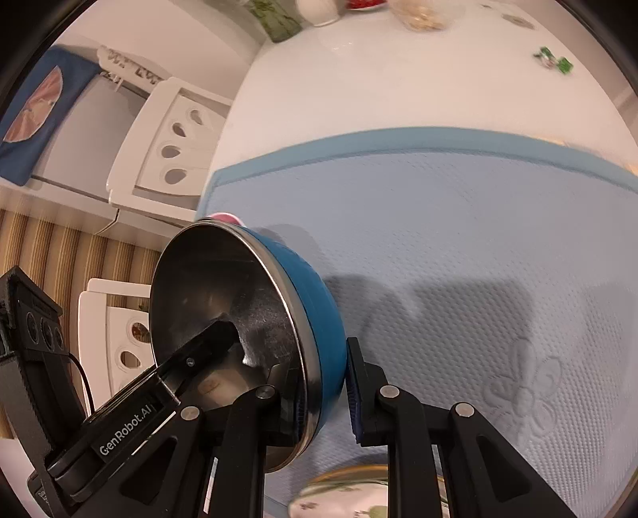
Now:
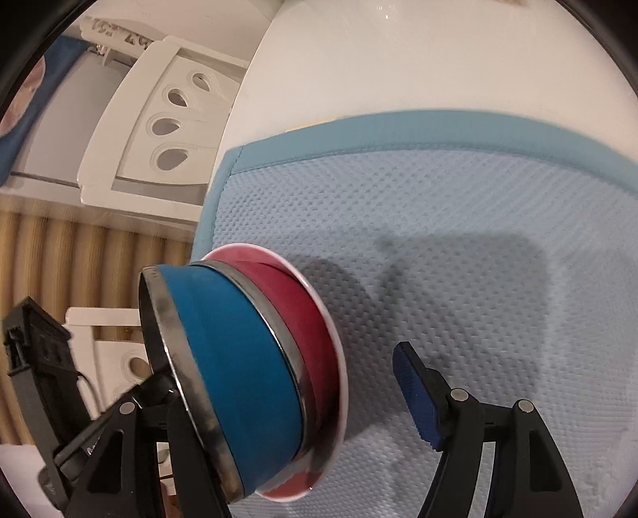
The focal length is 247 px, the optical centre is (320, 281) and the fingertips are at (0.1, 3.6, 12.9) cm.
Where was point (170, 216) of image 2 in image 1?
[173, 217]
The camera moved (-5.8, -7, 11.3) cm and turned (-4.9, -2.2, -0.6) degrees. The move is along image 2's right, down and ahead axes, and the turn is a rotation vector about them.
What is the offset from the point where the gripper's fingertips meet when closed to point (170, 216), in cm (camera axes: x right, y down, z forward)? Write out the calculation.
In image 1: (173, 217)
Lens distortion: too large to triangulate
Depth by eye: about 26.9 cm
Right of the camera: about -19.4 cm
Down from the camera: about -8.4 cm
From the fingertips = (right, down, depth) - fingertips = (-19.4, -8.4, 26.9) - (0.1, 3.6, 12.9) = (-19.5, -12.0, 14.0) cm
Is that point where the fingertips would close? no
